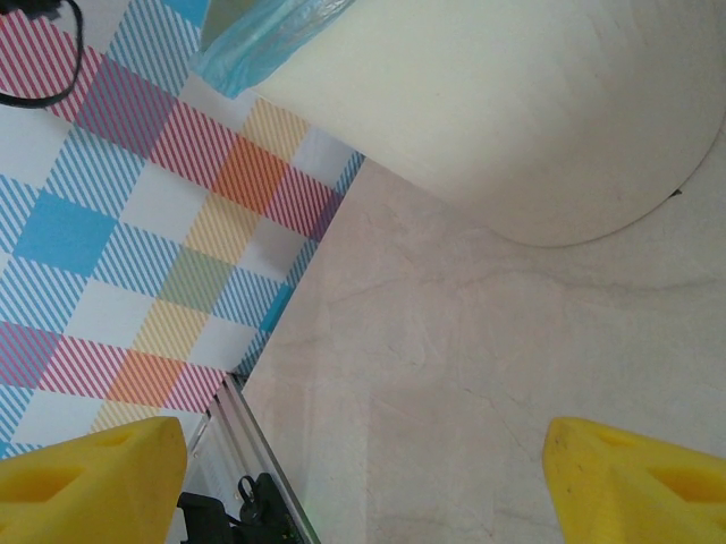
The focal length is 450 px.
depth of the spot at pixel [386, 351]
0.492 meters, roughly.
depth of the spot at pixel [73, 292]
0.579 meters, roughly.
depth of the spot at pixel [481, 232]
0.450 meters, roughly.
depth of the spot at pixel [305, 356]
0.599 meters, roughly.
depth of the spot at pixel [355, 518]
0.444 meters, roughly.
